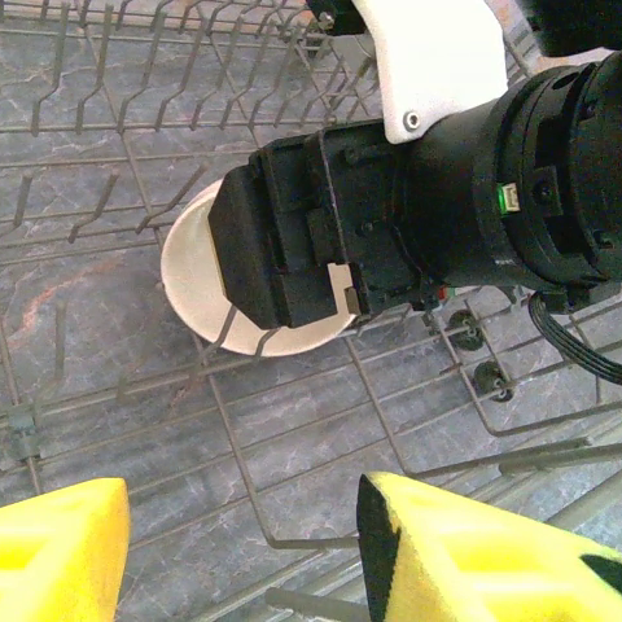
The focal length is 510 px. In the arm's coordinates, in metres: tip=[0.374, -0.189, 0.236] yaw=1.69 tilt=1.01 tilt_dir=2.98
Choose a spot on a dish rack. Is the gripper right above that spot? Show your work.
Dish rack: at (22, 148)
Going straight down, the gripper lands at: (81, 556)
Error right in the picture ~ -0.080 m
Error up in the picture ~ 0.265 m
Picture right, in the arm's axes = (cos(yaw), sin(yaw)) = (cos(1.69), sin(1.69)) = (-0.119, 0.993)
Picture up, in the arm's axes = (-sin(yaw), cos(yaw)) = (-0.993, -0.119)
Move = error right * picture right + error up * picture up = -0.080 * (-0.119, 0.993) + 0.265 * (-0.993, -0.119) = (-0.254, -0.111) m
Target = tip + move = (0.374, -0.189) + (-0.254, -0.111) = (0.120, -0.300) m
Distance to move = sqrt((-0.254)**2 + (-0.111)**2) = 0.277 m
Lined up (within 0.02 m)? 0.277 >= 0.02, so no
